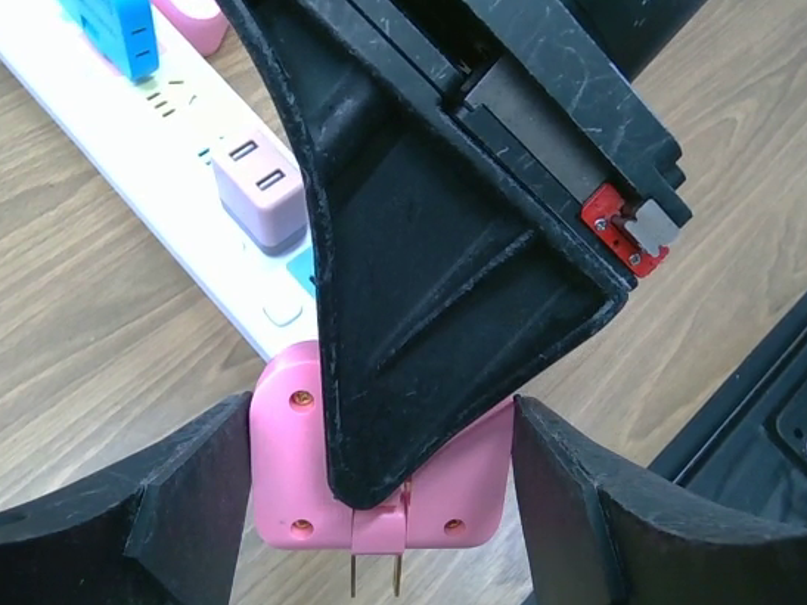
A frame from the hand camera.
From the camera's perspective, is 'to the right of the lilac USB charger located at x=260, y=191' a wrong description of where the blue adapter located at x=109, y=19 is? -> yes
With the camera held level facing north, which way from centre lies the lilac USB charger located at x=260, y=191, east or west? -> west
Compared with panning right, does panning the camera left carry more or less chance of the blue adapter located at x=109, y=19 blocking the middle of the view? -> more
If the power strip located at x=123, y=146 and the pink plug located at x=285, y=477 swapped places, would the power strip located at x=123, y=146 look smaller to the camera afterward? -> no
Cropping slivers off the image's upper edge, which object is lost sooner, the lilac USB charger located at x=260, y=191 or the blue adapter located at x=109, y=19? -> the blue adapter
